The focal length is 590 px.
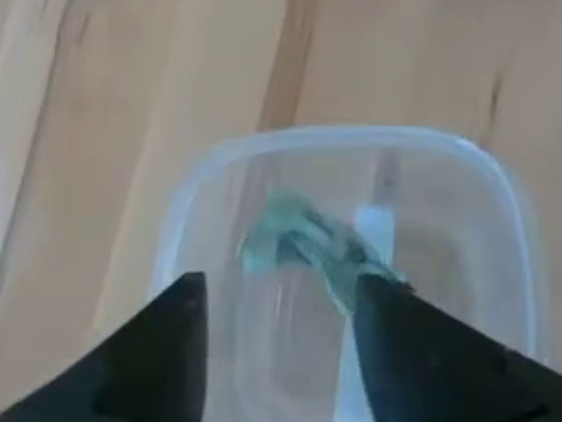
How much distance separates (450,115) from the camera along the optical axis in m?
0.191

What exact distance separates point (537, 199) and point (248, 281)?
0.090 meters

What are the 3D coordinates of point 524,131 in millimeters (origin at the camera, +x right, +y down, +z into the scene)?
(73, -24, 184)

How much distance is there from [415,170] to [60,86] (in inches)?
5.77

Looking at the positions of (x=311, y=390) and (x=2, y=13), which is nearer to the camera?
(x=311, y=390)

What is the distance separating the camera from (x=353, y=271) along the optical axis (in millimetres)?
175

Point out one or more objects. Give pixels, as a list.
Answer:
- clear cup (351, 319)

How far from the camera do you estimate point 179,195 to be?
0.209 metres

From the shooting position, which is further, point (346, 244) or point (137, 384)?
point (346, 244)

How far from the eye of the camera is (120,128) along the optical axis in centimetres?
22.3

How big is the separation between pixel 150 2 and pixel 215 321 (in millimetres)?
133

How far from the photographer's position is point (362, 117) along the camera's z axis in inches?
7.82

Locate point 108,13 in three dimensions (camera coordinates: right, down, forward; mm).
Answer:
(-73, -83, 239)

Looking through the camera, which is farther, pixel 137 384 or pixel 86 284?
pixel 86 284

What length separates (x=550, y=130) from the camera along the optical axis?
182mm

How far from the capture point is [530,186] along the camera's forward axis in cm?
18.0

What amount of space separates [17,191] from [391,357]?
18.9 centimetres

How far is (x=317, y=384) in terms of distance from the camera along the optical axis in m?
0.177
